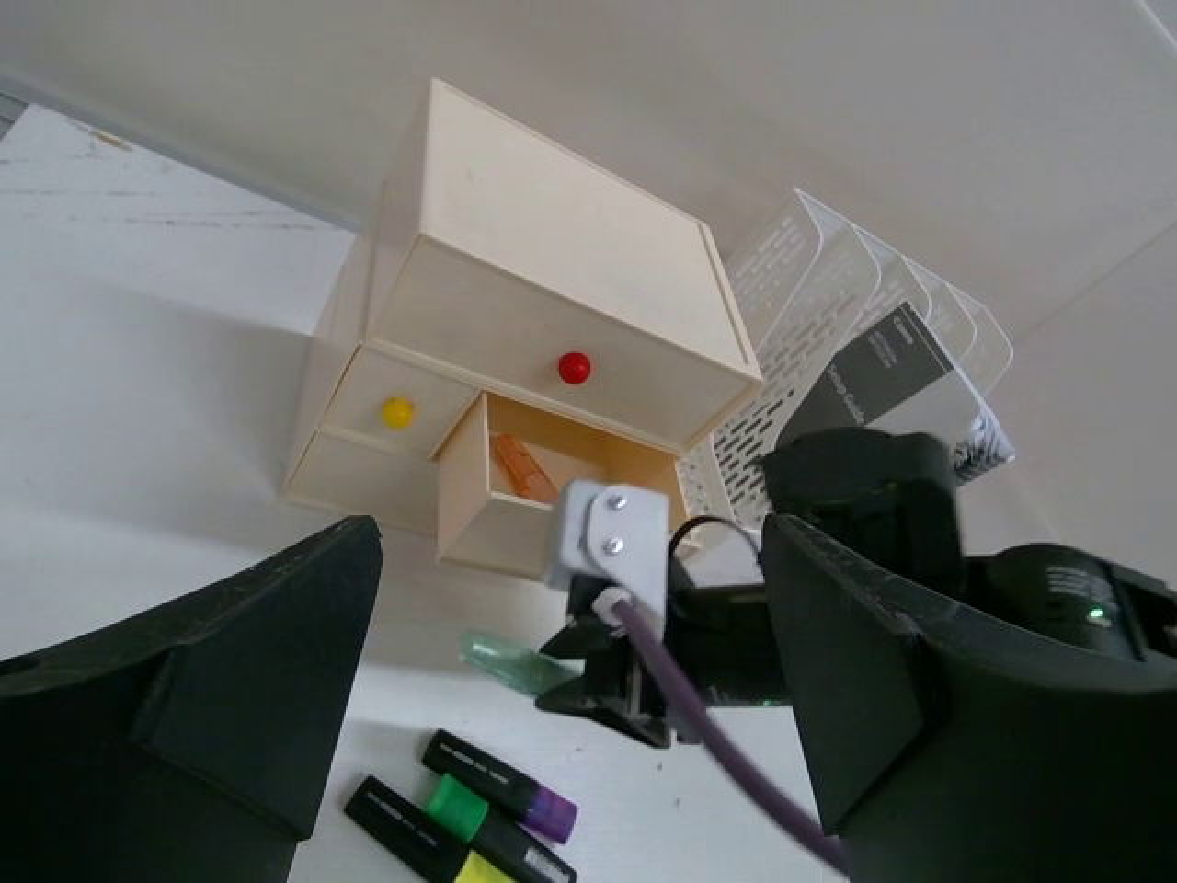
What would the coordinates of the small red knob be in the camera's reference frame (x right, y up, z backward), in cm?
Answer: (-1.1, 5.0, -41.0)
